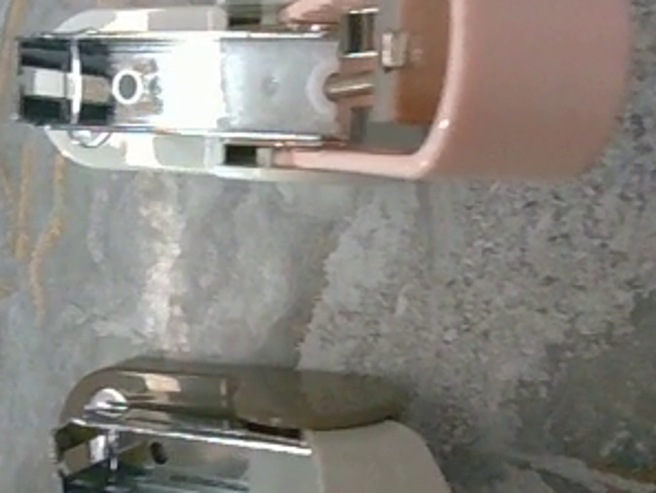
From where this photo was taken, how far away is the spot at [268, 401]? (in centimeters) Roughly is fine.
13 cm
Depth reading at the spot at [36, 339]? (in centimeters) Roughly is fine.
17 cm
Depth check: is the spot at [403, 74] in front of the spot at [297, 69] from the camera's point of view? True or false?
true
